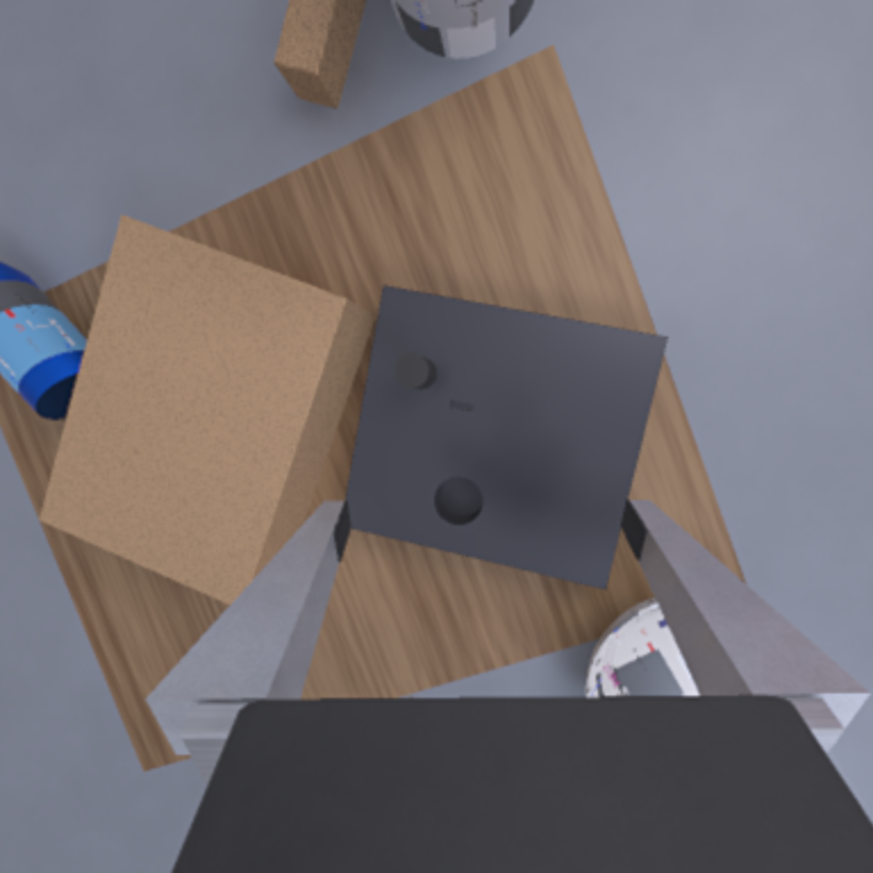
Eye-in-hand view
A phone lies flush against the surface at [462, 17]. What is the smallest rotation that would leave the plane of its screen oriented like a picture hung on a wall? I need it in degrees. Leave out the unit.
3

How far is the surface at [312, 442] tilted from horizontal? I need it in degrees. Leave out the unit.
90

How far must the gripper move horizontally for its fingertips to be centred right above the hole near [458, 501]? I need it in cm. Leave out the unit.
3

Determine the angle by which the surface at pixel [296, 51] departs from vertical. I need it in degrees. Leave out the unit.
90

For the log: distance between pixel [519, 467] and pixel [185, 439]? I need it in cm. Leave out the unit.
18

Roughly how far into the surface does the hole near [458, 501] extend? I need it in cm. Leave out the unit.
2

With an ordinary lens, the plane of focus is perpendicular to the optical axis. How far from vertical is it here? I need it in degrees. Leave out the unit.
79

